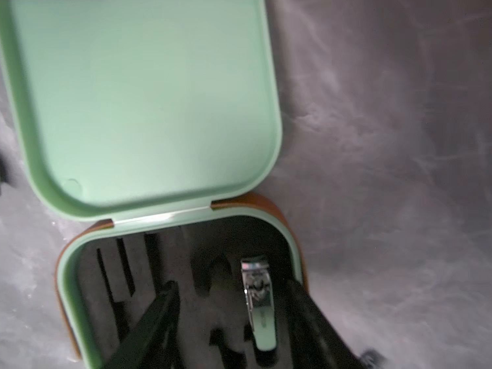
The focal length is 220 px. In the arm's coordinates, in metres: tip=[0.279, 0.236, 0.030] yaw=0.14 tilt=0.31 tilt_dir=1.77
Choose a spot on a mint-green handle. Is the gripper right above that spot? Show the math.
Mint-green handle: pixel (259, 310)
Going straight down, the gripper lands at: (222, 282)
Offset right in the image ~ 0.018 m
Offset up in the image ~ -0.013 m
Image right, in the arm's axes = (cos(yaw), sin(yaw)) = (cos(0.14), sin(0.14)) = (0.990, 0.140)
Image up, in the arm's axes = (-sin(yaw), cos(yaw)) = (-0.140, 0.990)
Move = offset right * image right + offset up * image up = 0.018 * (0.990, 0.140) + (-0.013) * (-0.140, 0.990) = (0.020, -0.010) m
New position = tip + move = (0.279, 0.236) + (0.020, -0.010) = (0.299, 0.226) m
Distance to move = sqrt(0.020**2 + (-0.010)**2) = 0.022 m
Lined up (within 0.02 m)? 0.022 >= 0.02, so no
